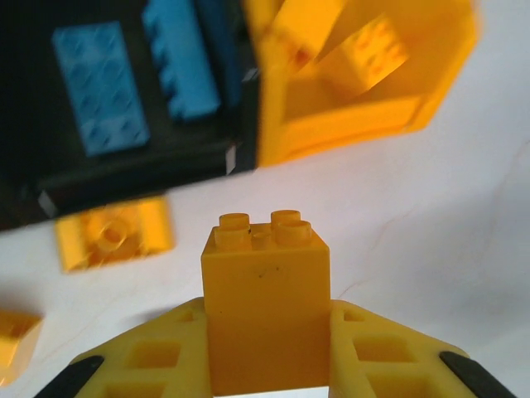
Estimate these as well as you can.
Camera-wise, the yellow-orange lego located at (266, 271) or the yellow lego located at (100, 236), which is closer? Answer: yellow-orange lego
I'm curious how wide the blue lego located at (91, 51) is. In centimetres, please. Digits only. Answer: 3.3
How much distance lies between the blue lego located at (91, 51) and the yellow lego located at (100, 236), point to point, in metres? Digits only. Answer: 0.097
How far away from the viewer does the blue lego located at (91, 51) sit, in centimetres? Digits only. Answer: 16.9
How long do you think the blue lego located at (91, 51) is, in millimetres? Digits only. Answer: 67
